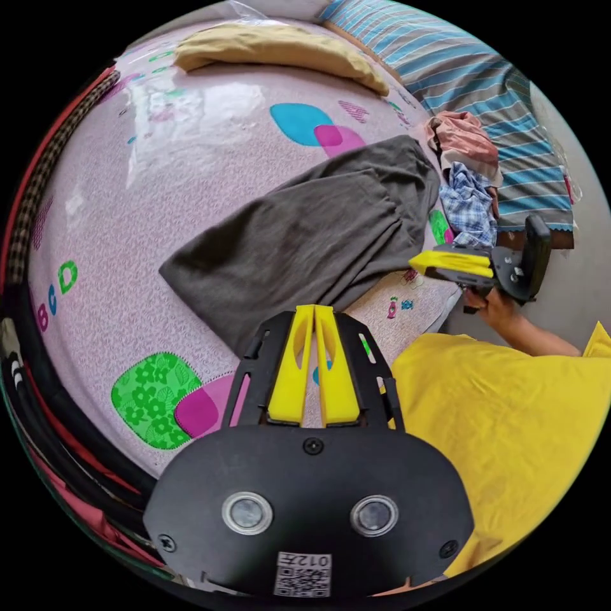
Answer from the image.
[INFO] nearer of the spot at pixel column 426, row 168 and the spot at pixel column 232, row 205: The spot at pixel column 232, row 205.
[INFO] depth reading for the spot at pixel column 165, row 354: 0.18 m.
[INFO] farther one between the spot at pixel column 179, row 389 and the spot at pixel column 341, row 407: The spot at pixel column 179, row 389.
[INFO] the spot at pixel column 205, row 298–the spot at pixel column 426, row 168 distance: 0.62 m.
